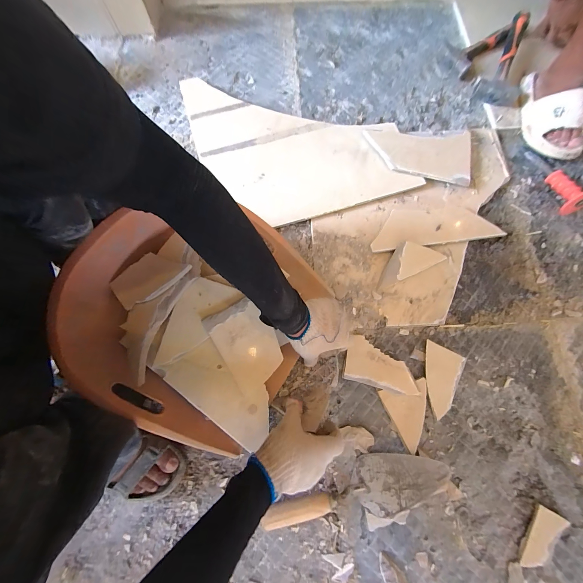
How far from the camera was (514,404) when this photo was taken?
0.52m

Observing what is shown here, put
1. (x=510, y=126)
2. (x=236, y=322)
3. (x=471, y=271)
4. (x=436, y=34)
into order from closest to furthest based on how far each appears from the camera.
(x=236, y=322) → (x=471, y=271) → (x=510, y=126) → (x=436, y=34)

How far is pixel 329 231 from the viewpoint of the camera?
0.60 meters

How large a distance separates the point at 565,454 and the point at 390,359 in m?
0.37

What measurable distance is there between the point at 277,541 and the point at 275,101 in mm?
991

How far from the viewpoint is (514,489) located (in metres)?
0.48

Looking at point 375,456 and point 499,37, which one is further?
point 499,37

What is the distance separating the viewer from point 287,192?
1.996 feet

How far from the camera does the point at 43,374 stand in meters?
0.35

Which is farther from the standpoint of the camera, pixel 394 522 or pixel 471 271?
pixel 471 271

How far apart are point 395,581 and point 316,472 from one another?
0.27 m

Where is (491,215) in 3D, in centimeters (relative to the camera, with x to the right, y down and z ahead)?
(48.6, -18.5, 63.2)

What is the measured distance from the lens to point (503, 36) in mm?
722

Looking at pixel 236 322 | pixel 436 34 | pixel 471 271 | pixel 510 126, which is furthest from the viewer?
pixel 436 34

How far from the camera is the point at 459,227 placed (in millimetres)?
586

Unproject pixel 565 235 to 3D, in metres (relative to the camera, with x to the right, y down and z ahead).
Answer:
(0.649, -0.133, 0.615)

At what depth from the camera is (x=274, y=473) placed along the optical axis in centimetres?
35.4

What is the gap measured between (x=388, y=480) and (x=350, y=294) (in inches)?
13.57

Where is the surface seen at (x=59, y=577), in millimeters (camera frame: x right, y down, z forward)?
(-399, 490, 446)

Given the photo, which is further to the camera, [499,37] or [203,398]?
[499,37]

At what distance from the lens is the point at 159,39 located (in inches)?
29.46

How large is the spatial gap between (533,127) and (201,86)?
893 mm

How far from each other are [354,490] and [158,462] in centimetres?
34.9
